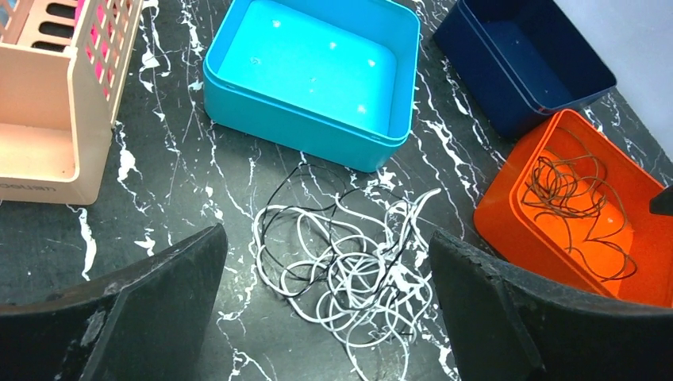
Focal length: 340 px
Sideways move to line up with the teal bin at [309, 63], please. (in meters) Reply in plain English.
0.020 metres to the left to line up with the teal bin.
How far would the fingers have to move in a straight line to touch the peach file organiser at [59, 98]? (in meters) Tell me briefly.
0.220 metres in a straight line.
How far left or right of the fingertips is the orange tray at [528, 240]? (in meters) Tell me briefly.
Maybe 0.186 metres to the right.
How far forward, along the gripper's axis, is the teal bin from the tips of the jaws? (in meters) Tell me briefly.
Around 0.268 metres forward.
